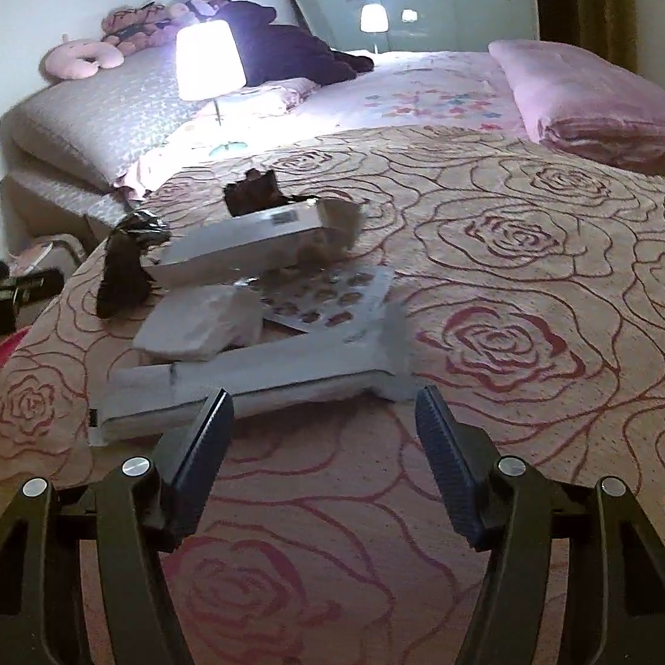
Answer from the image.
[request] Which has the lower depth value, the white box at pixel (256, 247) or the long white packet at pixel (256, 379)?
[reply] The long white packet, by the look of it.
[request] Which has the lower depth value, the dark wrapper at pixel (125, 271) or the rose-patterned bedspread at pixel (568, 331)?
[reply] The rose-patterned bedspread, by the look of it.
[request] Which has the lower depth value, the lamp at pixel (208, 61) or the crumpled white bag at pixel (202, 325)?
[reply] The crumpled white bag, by the look of it.
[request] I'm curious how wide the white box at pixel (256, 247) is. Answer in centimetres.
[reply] About 3.5 centimetres across.
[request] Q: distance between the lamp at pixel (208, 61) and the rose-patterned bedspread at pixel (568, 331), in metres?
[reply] Best guess: 0.859 metres.
